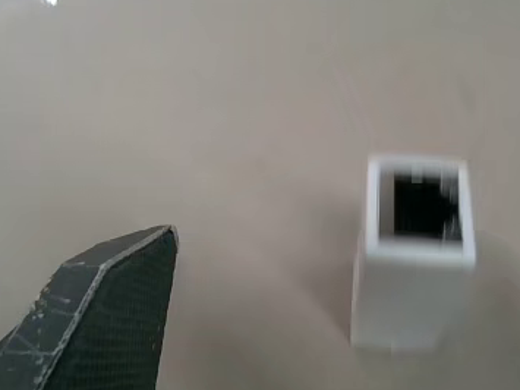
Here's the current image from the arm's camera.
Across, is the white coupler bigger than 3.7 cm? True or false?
False.
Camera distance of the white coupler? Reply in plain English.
Looks like 8.7 cm.
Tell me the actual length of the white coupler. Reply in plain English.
Looks like 3.6 cm.
